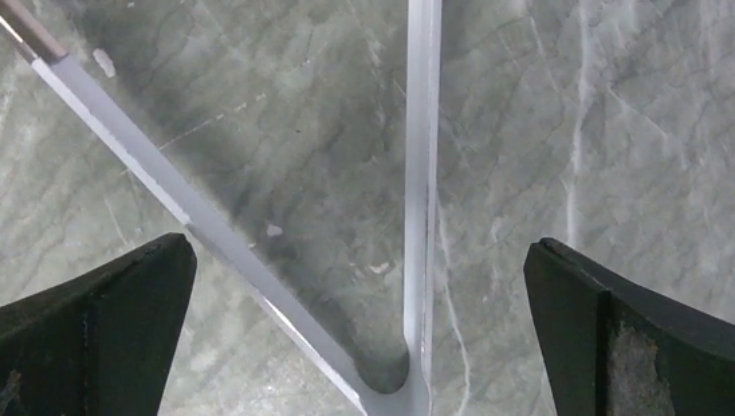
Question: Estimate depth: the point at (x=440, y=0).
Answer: 6.6 inches

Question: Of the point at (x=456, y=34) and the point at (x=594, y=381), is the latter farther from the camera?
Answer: no

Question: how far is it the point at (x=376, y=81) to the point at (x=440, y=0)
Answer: 1.2 inches

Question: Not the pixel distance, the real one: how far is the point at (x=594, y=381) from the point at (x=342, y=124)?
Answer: 4.0 inches

